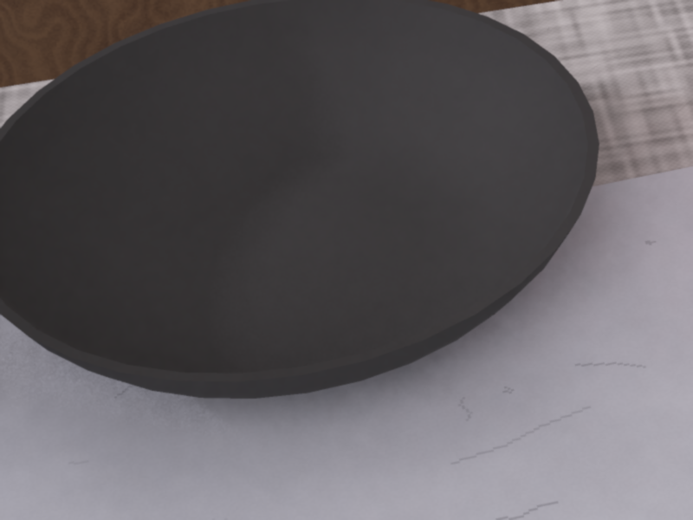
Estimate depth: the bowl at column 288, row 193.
Looks like 589 millimeters.

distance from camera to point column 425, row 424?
Roughly 512 millimeters from the viewpoint.

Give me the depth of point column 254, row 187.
Estimated at 594 millimeters.

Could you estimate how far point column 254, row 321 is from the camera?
I'd say 546 millimeters.

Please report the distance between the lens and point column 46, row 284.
Point column 46, row 284 sits about 551 millimeters away.

